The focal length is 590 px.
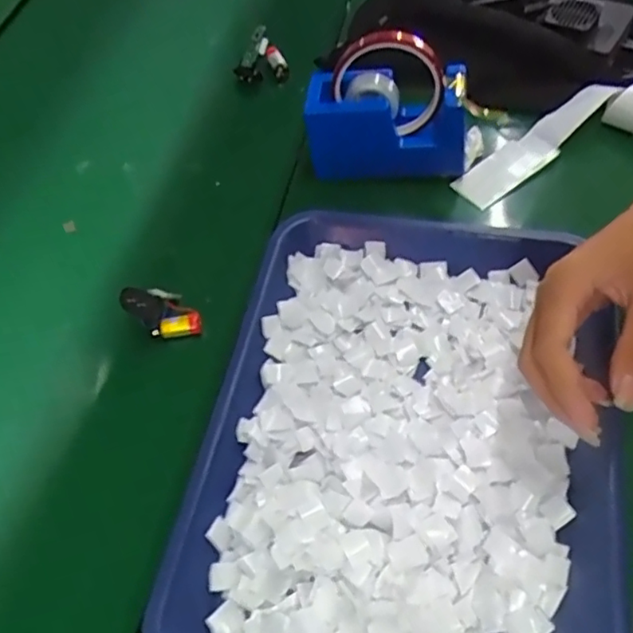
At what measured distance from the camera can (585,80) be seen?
53.7 cm

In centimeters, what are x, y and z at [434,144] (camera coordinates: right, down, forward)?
(9.8, -14.2, 48.8)

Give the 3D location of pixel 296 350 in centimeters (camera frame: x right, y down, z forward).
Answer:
(-1.4, 2.5, 43.0)

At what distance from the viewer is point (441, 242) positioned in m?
0.46

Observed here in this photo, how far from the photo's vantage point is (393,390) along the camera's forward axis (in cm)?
40.8

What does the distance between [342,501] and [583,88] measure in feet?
1.40

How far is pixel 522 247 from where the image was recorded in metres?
0.44

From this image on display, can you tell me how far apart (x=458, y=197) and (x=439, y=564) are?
313mm

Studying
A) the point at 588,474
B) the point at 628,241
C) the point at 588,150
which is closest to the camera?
the point at 628,241

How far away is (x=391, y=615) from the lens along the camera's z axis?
1.096ft

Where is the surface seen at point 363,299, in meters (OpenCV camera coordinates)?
(0.036, -0.013, 0.454)

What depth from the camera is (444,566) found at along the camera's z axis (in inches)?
13.43

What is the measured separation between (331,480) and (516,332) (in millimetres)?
171

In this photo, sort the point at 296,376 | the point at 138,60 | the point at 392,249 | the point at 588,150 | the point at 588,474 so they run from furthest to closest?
1. the point at 138,60
2. the point at 588,150
3. the point at 392,249
4. the point at 296,376
5. the point at 588,474

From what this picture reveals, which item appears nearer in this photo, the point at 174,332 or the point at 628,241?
the point at 628,241

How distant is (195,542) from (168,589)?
0.03m

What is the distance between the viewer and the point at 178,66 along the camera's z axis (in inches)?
25.92

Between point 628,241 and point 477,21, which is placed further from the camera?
point 477,21

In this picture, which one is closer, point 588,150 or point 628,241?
point 628,241

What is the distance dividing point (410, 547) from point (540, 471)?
0.311ft

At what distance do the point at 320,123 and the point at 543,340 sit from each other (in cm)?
27.0

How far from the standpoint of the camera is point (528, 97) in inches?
21.37

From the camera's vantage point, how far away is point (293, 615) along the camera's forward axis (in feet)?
1.12
